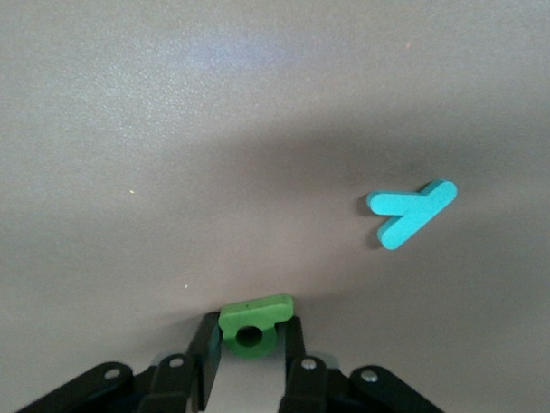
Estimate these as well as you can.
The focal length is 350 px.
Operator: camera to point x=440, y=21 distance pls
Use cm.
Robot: 12.6 centimetres
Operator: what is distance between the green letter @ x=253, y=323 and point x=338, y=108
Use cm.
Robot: 9.4 centimetres
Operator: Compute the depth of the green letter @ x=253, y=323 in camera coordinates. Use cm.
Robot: 14.6 centimetres
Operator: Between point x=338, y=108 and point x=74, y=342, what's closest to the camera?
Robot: point x=338, y=108
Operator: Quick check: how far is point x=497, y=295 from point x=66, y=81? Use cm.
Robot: 19.8 centimetres
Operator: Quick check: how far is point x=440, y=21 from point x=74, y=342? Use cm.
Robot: 20.5 centimetres
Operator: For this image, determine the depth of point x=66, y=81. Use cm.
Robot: 13.5 centimetres
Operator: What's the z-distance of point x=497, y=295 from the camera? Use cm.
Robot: 14.9 centimetres
